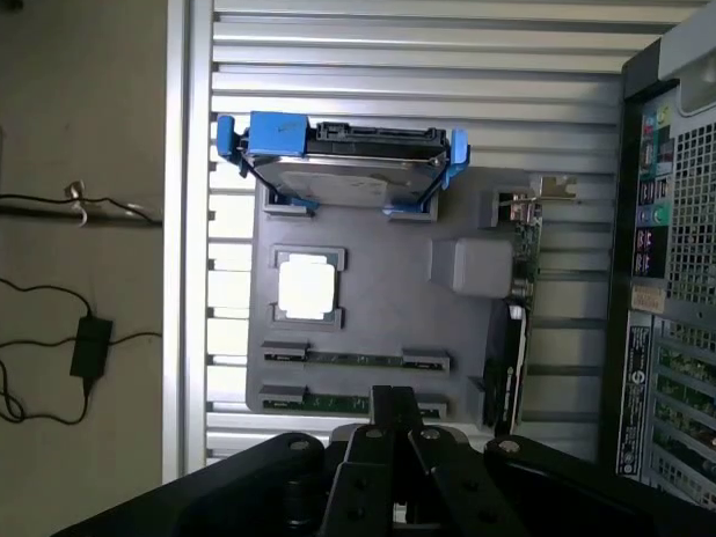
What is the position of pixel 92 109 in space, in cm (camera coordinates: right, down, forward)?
(-74.4, -44.6, 126.0)

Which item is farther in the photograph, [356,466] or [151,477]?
[151,477]

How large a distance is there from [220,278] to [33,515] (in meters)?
1.441

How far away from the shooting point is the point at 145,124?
125.3 cm

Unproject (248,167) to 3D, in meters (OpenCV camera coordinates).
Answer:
(-0.058, -0.054, 0.242)

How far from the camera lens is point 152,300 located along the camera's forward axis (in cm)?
125.1

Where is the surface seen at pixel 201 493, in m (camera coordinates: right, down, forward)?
(-0.029, 0.042, 0.084)

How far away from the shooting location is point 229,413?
0.382 metres

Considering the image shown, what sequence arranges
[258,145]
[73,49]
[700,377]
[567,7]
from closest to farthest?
[258,145]
[700,377]
[567,7]
[73,49]

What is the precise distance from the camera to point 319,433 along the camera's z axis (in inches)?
14.98

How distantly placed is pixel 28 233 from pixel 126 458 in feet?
2.289

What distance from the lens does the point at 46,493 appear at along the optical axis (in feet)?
4.275

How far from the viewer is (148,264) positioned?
1.248 m

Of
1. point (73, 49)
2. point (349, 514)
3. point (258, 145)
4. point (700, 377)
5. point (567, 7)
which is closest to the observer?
point (349, 514)

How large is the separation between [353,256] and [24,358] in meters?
1.347

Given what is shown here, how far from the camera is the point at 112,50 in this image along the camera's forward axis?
1.253m

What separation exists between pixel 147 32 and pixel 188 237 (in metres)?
1.156

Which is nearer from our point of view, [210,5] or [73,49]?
[210,5]

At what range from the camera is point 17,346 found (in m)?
1.281

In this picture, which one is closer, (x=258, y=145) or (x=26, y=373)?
(x=258, y=145)

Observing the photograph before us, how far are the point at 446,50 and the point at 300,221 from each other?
0.602ft

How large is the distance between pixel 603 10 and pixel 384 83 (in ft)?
0.608

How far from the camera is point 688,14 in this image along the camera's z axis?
363mm
